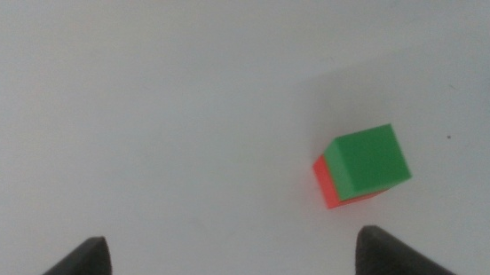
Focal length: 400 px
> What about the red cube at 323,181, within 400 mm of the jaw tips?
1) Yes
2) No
1
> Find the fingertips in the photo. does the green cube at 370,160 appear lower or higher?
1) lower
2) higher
2
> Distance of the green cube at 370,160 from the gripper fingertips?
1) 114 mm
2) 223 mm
2
